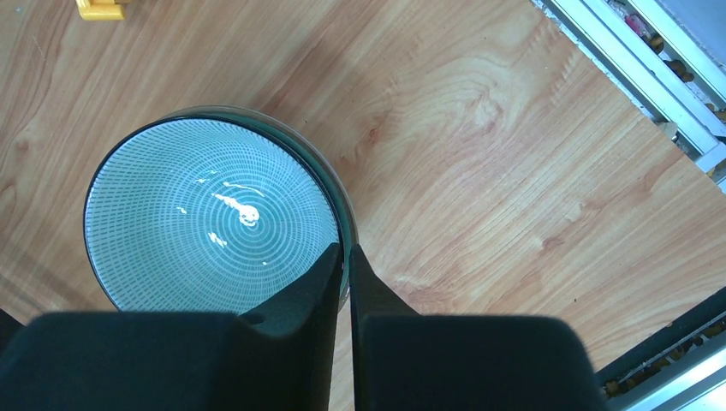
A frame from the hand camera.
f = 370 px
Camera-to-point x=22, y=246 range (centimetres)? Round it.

The depth is 26 cm.

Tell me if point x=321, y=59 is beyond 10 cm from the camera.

yes

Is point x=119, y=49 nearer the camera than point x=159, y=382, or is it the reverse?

Point x=159, y=382, by the look of it.

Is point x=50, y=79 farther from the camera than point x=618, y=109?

yes

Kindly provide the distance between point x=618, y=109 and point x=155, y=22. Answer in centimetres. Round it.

It comes to 26 cm.

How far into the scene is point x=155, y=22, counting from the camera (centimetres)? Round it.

21 cm, roughly.

